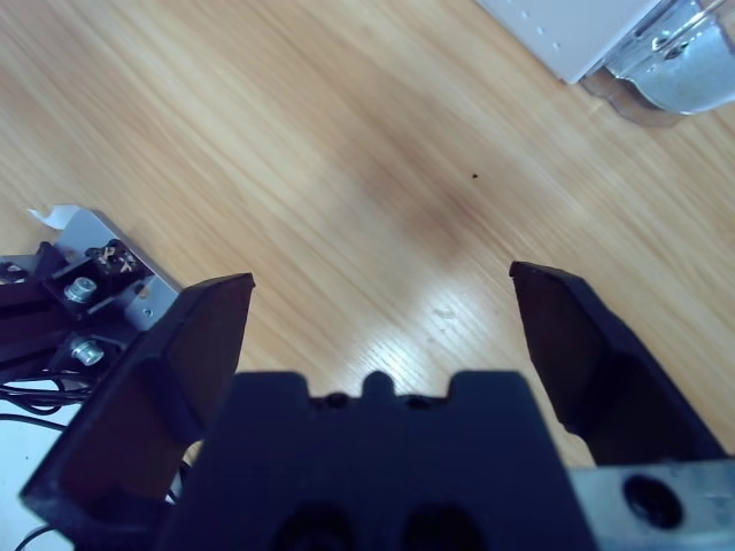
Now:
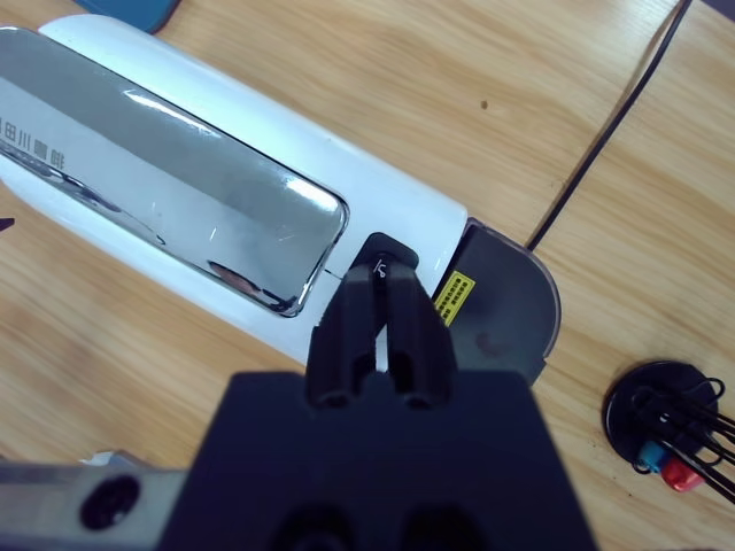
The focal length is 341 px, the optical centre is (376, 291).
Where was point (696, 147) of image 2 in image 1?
out of view
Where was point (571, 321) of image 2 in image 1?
out of view
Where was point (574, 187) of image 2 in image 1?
out of view
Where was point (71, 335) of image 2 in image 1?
[68, 15]
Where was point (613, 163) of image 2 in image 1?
out of view
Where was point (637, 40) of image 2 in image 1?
out of view
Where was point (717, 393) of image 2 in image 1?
out of view
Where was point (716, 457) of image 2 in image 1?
out of view
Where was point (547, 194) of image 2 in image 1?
out of view
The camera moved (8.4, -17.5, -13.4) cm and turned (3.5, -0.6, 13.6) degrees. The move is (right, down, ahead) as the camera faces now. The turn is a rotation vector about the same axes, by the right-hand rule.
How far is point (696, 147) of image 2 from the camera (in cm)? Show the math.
Match in image 1: out of view, so can't triangulate
Depth by eye: about 31.0 cm
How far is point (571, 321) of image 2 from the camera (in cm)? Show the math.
Match in image 1: out of view, so can't triangulate
Depth by eye: about 33.4 cm
